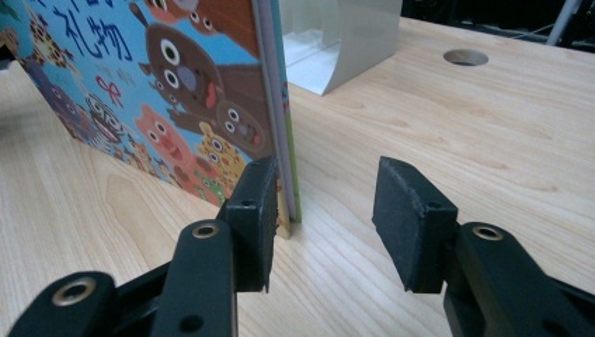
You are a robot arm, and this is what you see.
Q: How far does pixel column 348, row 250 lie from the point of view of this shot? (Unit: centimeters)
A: Maybe 19.1 cm.
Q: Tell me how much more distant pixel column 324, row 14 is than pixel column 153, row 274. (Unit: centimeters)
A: Around 33.1 cm, I think.
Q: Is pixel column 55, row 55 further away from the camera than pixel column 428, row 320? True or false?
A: true
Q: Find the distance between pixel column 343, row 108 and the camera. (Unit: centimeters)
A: 30.8 cm from the camera.
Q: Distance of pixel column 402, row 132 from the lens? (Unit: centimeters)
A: Estimated at 27.2 cm.
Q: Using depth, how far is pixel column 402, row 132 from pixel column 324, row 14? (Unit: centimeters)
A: 21.9 cm or so.
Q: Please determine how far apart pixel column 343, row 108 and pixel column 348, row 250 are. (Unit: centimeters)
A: Somewhere around 16.2 cm.
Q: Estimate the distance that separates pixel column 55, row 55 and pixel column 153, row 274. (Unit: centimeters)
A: Around 23.6 cm, point to point.
